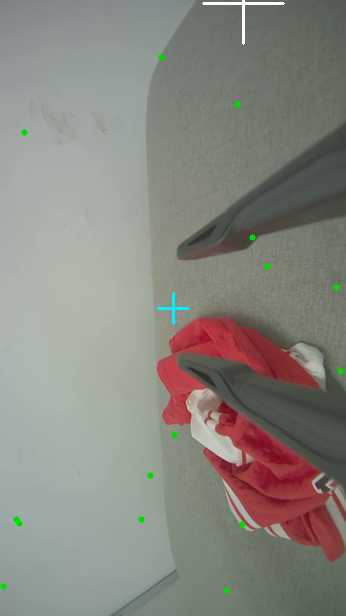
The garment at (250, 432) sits eighteen centimetres from the camera.
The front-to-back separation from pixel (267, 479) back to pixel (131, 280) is forty-three centimetres.
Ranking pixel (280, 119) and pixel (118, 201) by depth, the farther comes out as pixel (118, 201).
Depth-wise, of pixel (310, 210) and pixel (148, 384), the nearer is pixel (310, 210).
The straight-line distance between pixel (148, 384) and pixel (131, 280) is thirty centimetres.
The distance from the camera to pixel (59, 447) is fifty-eight centimetres.
